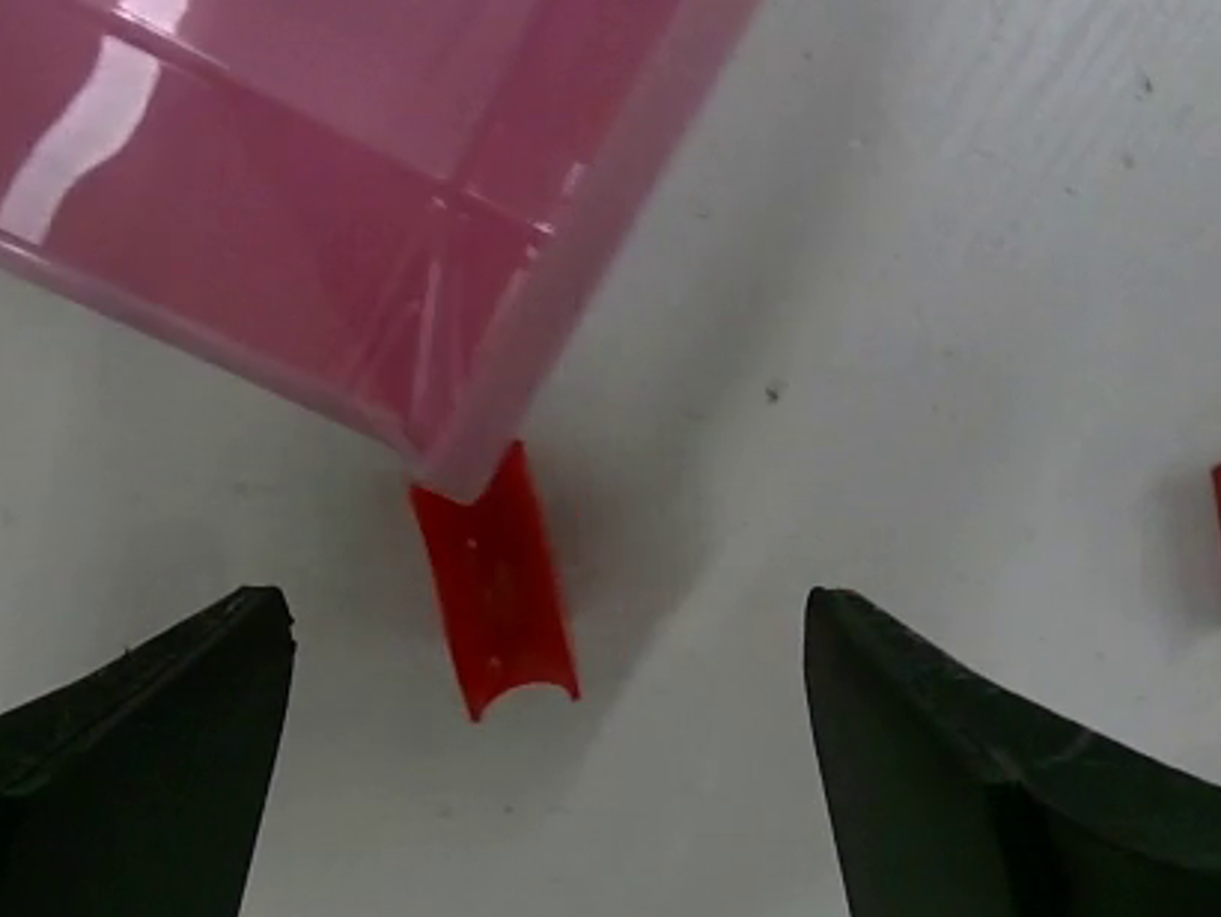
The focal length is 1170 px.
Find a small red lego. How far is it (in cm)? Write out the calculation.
Location: (492, 561)
Edge pixels: (439, 598), (554, 569)
Size in pixels = √((554 − 439)² + (598 − 569)²) = 119 px
Physical size ≈ 1.7 cm
Distance from the camera = focal length × physical size ÷ size in pixels = 1170 × 1.7 ÷ 119 = 16.7 cm
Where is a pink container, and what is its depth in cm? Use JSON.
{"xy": [314, 61], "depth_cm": 13.4}
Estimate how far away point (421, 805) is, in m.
0.190
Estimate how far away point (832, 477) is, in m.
0.168
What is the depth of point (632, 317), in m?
0.155
